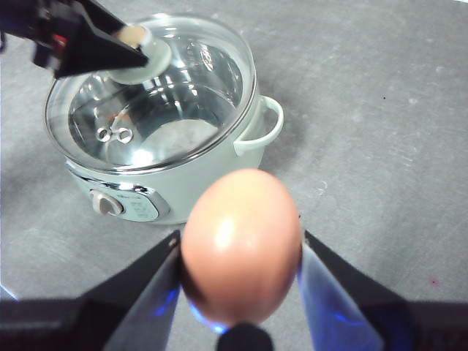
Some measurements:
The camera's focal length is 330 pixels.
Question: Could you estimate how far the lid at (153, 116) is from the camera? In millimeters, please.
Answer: 488

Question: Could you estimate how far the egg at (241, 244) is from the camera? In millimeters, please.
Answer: 99

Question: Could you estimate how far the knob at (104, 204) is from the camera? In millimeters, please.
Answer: 350

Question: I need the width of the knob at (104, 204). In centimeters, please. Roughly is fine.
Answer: 3

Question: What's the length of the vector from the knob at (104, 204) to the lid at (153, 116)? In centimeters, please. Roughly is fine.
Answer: 18

